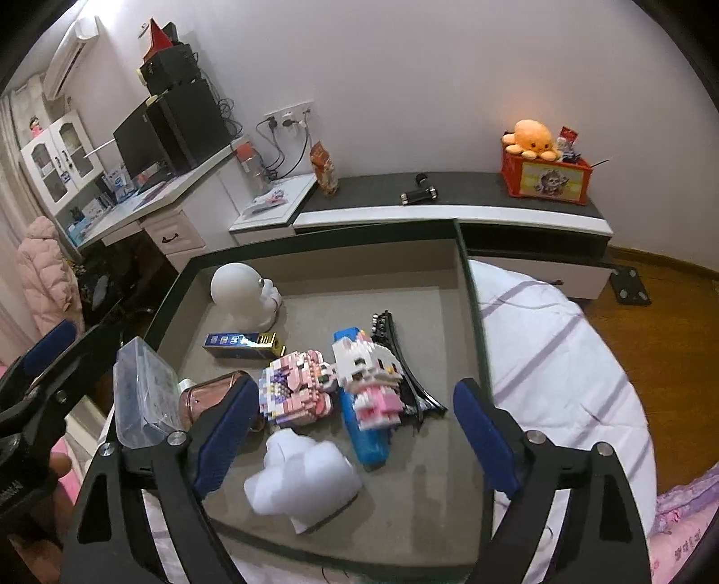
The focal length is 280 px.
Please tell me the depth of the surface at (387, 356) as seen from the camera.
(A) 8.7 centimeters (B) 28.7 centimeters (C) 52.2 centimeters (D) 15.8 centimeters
(D) 15.8 centimeters
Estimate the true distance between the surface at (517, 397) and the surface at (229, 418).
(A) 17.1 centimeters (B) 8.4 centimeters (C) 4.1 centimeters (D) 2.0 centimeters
(A) 17.1 centimeters
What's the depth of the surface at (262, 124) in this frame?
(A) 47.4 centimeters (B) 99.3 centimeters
(B) 99.3 centimeters
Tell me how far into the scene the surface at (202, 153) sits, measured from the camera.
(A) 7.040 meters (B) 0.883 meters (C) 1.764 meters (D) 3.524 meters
(B) 0.883 meters
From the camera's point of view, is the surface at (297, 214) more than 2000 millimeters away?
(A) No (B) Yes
(A) No
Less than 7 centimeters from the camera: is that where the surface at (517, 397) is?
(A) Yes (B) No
(B) No
